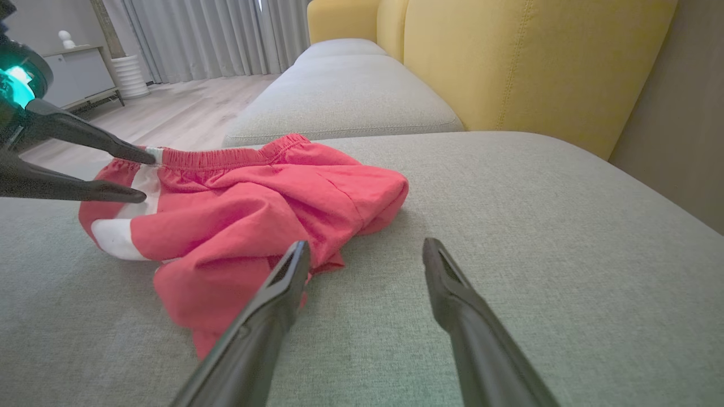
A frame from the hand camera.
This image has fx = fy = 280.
(1) which one is more distant pixel [467, 133] or pixel [213, 280]
Solution: pixel [467, 133]
(2) camera to pixel [85, 112] distance pls
(Unit: metres) Round it. Number only.
Solution: 2.32
(3) Which one is less deep in the scene, pixel [639, 129] or pixel [212, 101]?
Solution: pixel [639, 129]
(4) Under 3 meters from the camera, pixel [193, 106]?
Solution: yes
